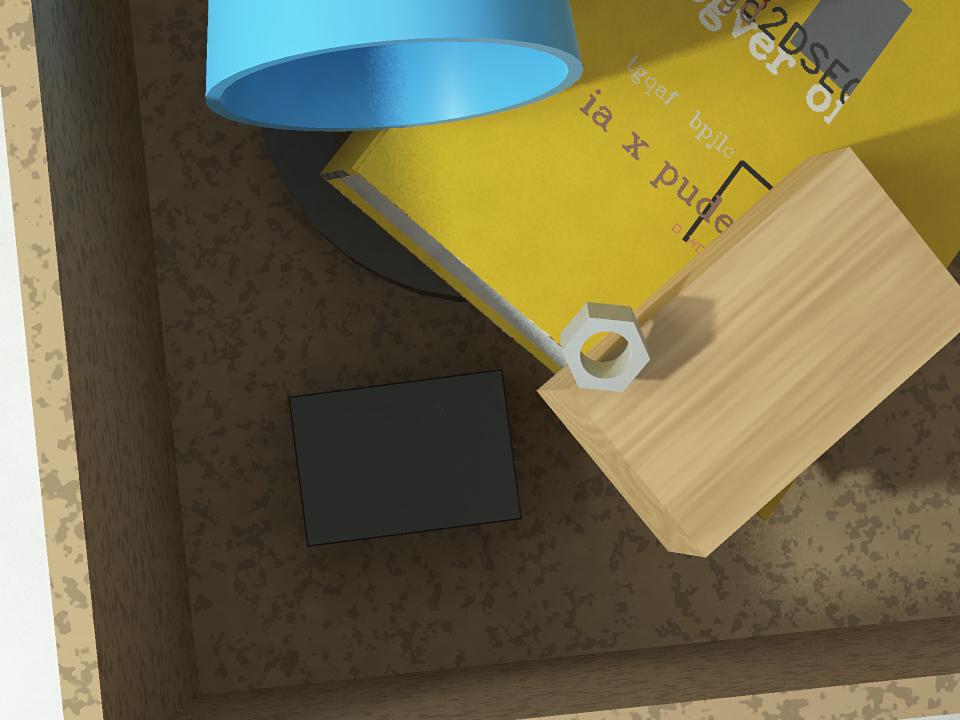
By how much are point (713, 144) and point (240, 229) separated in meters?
0.13

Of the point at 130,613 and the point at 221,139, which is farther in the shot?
the point at 221,139

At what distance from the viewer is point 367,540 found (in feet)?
2.41

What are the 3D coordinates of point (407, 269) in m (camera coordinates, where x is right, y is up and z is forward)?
(-0.017, 0.021, 0.712)

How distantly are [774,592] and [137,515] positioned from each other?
168mm

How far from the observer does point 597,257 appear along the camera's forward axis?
662mm

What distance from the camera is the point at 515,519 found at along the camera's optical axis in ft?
2.31

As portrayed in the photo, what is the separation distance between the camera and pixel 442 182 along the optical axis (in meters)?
0.65

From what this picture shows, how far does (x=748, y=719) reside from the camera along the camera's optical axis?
56.5cm

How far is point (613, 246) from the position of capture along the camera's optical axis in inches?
26.12

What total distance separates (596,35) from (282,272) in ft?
0.38

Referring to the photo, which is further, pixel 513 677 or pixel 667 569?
pixel 667 569

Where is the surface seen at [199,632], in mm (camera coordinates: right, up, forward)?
(-68, -66, 733)

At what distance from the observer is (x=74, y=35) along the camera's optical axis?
62.9cm

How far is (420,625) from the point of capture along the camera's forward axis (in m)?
0.73

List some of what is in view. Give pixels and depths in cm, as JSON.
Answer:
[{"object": "nut", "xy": [608, 370], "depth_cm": 63.3}]

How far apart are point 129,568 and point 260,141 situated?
0.485 feet

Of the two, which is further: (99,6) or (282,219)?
(282,219)
